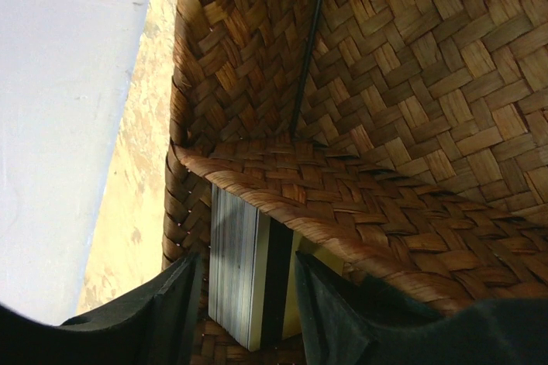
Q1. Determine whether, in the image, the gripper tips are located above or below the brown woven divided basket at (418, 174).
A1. The gripper tips appear below the brown woven divided basket at (418, 174) in the image.

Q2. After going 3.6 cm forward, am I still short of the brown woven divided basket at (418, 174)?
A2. no

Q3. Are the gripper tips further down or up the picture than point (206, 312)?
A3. In the picture, the gripper tips appear further up.

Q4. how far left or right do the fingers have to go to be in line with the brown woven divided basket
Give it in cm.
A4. 7.3 cm to the right or so.

